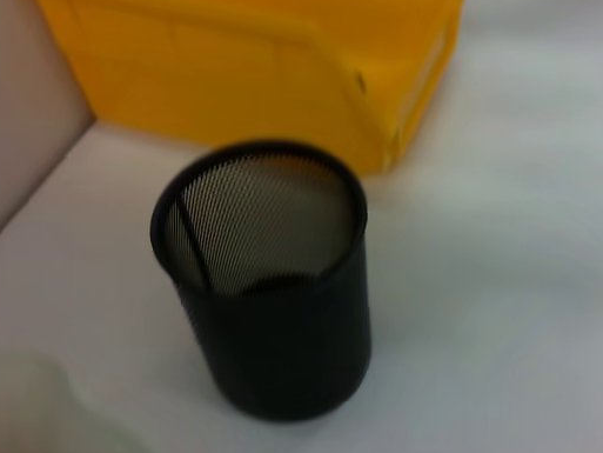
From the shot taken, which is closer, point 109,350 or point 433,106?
point 109,350

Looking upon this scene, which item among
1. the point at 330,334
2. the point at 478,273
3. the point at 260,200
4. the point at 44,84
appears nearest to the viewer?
the point at 330,334

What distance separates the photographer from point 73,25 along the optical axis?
40.1cm

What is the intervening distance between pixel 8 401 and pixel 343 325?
0.469 ft

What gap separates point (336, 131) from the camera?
37.9 cm

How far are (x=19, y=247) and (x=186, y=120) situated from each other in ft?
0.39

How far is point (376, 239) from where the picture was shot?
39.0 centimetres

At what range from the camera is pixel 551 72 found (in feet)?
1.54

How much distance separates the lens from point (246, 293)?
36.6 centimetres

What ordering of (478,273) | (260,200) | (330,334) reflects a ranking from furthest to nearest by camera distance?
(478,273) → (260,200) → (330,334)

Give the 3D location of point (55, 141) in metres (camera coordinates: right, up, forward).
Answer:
(-0.152, 0.053, 0.450)

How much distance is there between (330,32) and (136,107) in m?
0.14

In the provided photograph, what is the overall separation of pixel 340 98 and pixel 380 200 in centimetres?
7.6

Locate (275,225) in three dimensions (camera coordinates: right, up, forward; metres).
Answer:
(-0.012, 0.001, 0.338)

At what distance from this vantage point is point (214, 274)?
341mm

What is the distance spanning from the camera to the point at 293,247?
349 mm

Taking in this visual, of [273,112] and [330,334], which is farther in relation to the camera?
[273,112]

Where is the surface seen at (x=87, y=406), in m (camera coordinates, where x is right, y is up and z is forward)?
(-0.100, -0.085, 0.343)

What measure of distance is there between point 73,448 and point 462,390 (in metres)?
0.17

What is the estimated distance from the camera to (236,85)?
1.261ft

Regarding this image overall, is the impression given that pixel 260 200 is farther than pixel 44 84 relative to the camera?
No

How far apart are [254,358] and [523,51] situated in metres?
0.32

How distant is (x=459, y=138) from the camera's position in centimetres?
43.6
